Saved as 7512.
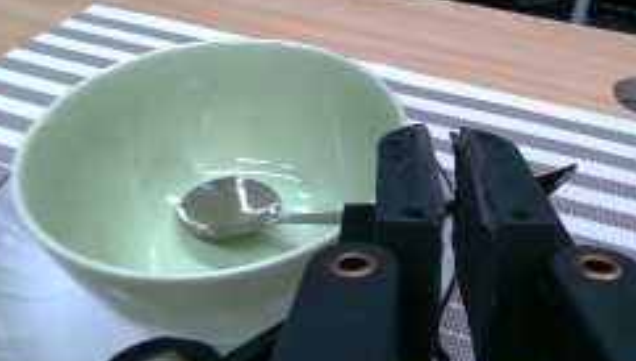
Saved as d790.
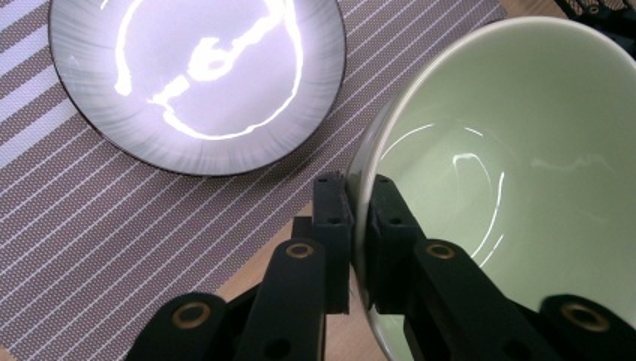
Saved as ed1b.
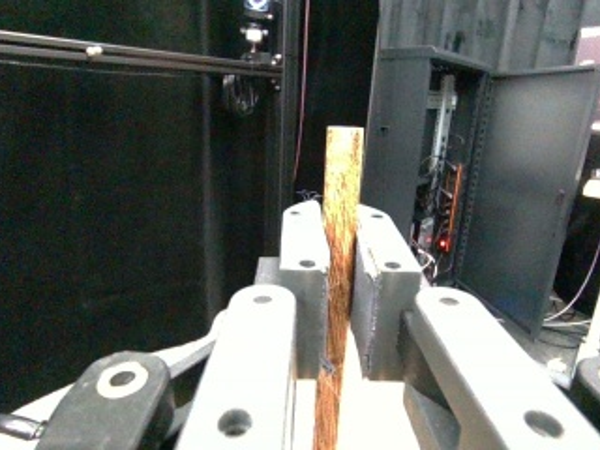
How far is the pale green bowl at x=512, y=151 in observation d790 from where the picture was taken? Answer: Approximately 17.0 cm.
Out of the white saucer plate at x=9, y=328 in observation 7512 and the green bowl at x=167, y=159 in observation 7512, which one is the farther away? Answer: That would be the green bowl.
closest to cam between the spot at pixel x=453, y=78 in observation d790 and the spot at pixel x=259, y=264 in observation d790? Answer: That's the spot at pixel x=453, y=78 in observation d790.
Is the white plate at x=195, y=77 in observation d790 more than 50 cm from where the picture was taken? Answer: No
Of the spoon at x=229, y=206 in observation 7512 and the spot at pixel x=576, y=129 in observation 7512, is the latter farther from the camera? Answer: Yes
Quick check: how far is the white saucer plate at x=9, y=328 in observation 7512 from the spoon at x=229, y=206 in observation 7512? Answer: I'd say 8.2 cm.
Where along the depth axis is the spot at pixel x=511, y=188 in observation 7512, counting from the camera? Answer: Roughly 8.2 cm from the viewpoint.
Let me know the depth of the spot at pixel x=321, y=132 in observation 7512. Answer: Its depth is about 23.2 cm.
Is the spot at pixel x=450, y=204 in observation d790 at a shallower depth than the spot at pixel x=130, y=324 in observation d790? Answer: Yes
